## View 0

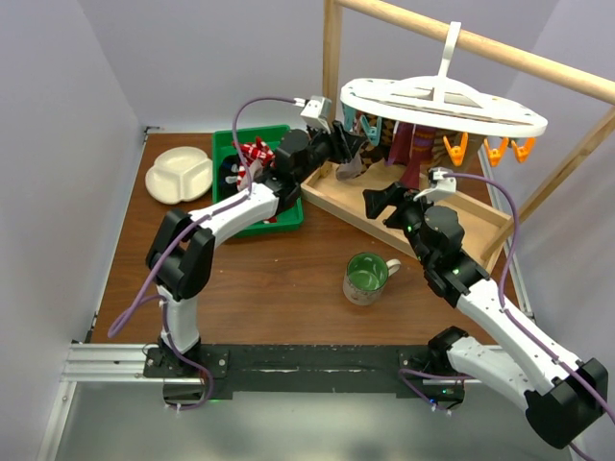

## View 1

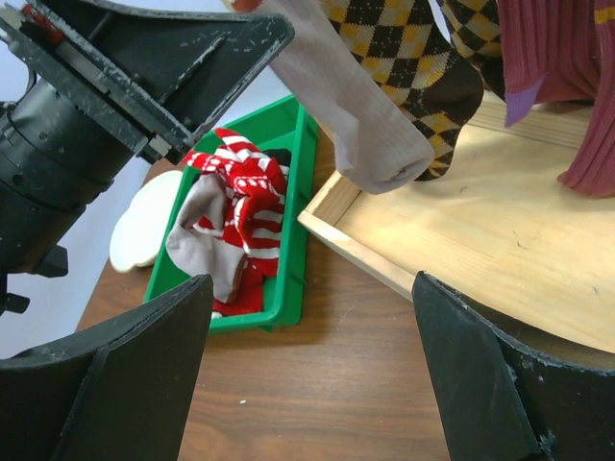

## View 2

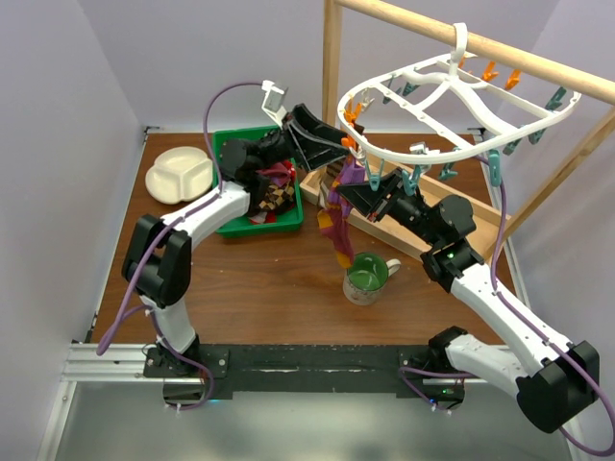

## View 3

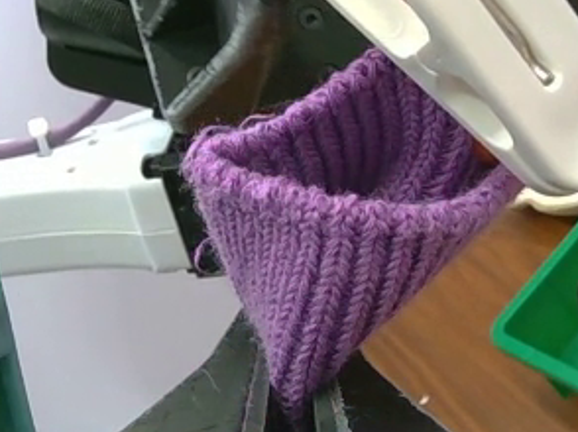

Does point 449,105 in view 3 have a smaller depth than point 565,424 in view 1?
No
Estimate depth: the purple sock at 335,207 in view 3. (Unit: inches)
3.5
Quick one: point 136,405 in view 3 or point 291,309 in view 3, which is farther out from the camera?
point 136,405 in view 3
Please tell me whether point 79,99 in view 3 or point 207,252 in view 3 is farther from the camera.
point 79,99 in view 3
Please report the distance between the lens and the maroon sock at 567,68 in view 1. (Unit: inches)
10.9
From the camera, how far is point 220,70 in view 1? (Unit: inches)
7.5
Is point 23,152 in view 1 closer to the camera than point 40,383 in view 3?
Yes
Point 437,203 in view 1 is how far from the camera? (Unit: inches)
17.0
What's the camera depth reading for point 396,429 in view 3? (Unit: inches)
3.2
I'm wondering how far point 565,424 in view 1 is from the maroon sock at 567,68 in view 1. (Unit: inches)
12.0
